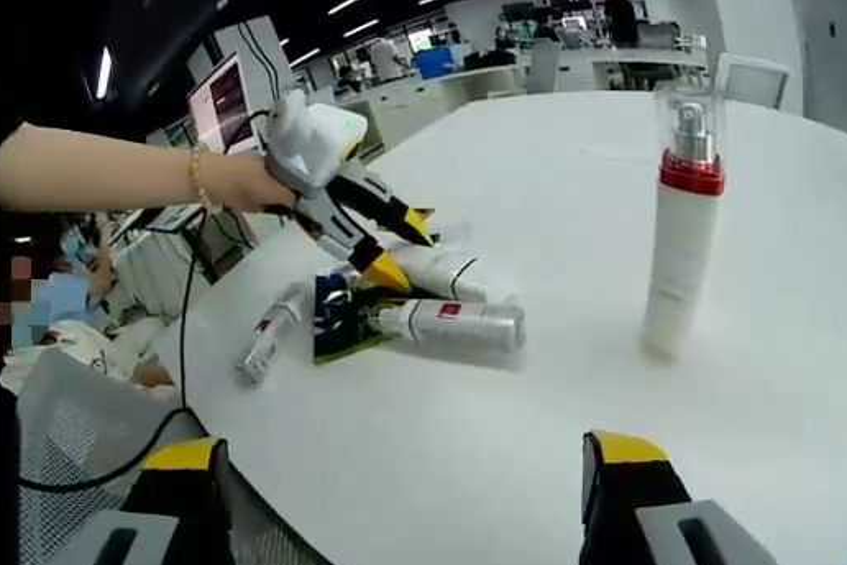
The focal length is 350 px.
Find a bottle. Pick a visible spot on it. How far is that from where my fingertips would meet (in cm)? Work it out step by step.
Where the fingertips would meet: at (433, 429), depth ≈ 12.8 cm
Bottle: at (450, 324), depth ≈ 24.8 cm
Ahead = object depth - fingertip depth = 24.8 - 12.8 = 12.0 cm
Right of the fingertips ≈ 2.2 cm
Down from the fingertips ≈ -2.9 cm
Total distance = √(ahead² + right² + down²) = √(12.0² + 2.2² + (-2.9)²) = 12.5 cm
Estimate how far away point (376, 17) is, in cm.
453.3
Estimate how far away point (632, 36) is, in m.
2.415
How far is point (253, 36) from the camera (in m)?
3.483
